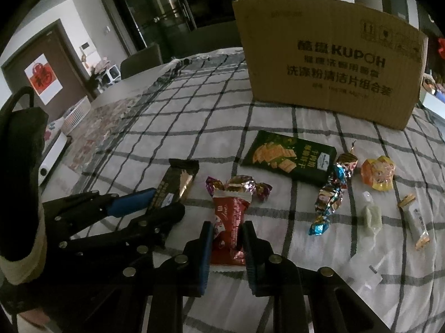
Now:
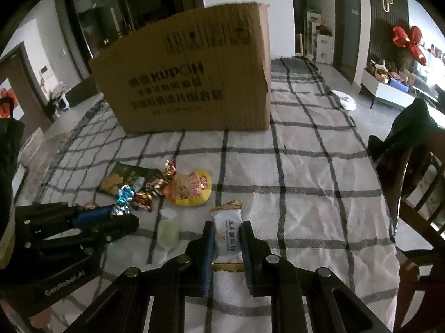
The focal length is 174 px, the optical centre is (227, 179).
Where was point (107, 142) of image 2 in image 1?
[219, 107]
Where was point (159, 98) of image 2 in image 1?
[329, 72]
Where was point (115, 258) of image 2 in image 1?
[304, 256]
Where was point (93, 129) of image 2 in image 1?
[180, 93]
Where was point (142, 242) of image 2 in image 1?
[342, 230]
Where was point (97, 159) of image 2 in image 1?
[211, 124]
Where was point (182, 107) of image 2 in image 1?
[349, 90]
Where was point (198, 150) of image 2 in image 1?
[361, 137]
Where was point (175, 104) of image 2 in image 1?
[344, 85]
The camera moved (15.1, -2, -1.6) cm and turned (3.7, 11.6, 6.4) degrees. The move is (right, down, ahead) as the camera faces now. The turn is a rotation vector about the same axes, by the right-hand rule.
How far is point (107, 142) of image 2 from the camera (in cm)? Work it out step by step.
Match in image 1: (219, 107)
Lens distortion: too large to triangulate
Depth by eye ≈ 26.0 cm
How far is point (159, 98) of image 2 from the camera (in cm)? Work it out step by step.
Match in image 1: (329, 72)
Lens distortion: too large to triangulate
Depth by eye ≈ 18.3 cm
